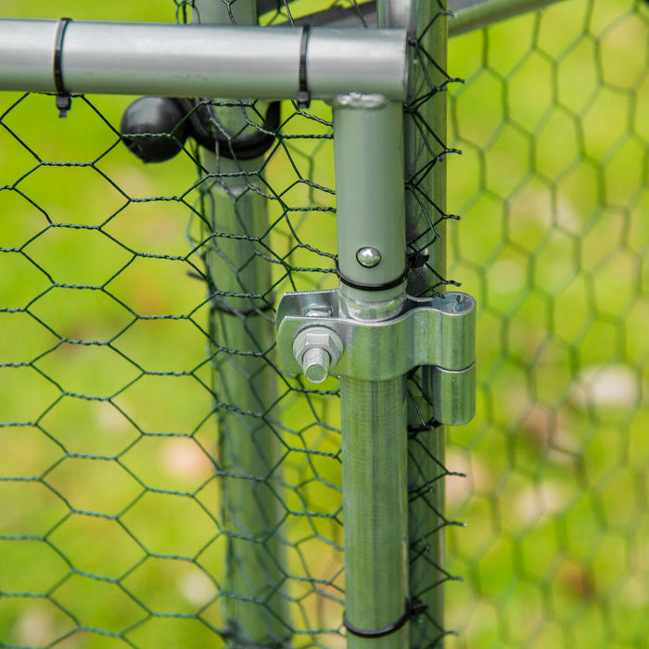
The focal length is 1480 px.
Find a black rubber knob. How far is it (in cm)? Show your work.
Location: (154, 128)
Edges: (121, 120), (186, 136)
Span in pixels = √((186 − 121)² + (136 − 120)²) = 67 px
Physical span ≈ 2.8 cm
Depth = focal length × physical span ÷ span in pixels = 1480 × 2.8 ÷ 67 = 61.9 cm
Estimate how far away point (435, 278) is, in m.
0.588
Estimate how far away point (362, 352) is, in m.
0.561
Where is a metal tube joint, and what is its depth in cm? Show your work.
Location: (386, 345)
Edges: (276, 324), (475, 362)
Span in pixels = √((475 − 276)² + (362 − 324)²) = 203 px
Physical span ≈ 7.7 cm
Depth = focal length × physical span ÷ span in pixels = 1480 × 7.7 ÷ 203 = 56.1 cm
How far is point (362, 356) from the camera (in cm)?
56.2
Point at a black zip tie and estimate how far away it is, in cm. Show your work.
Location: (57, 70)
Edges: (59, 19), (62, 117)
Span in pixels = √((62 − 59)² + (117 − 19)²) = 98 px
Physical span ≈ 3.5 cm
Depth = focal length × physical span ÷ span in pixels = 1480 × 3.5 ÷ 98 = 52.9 cm
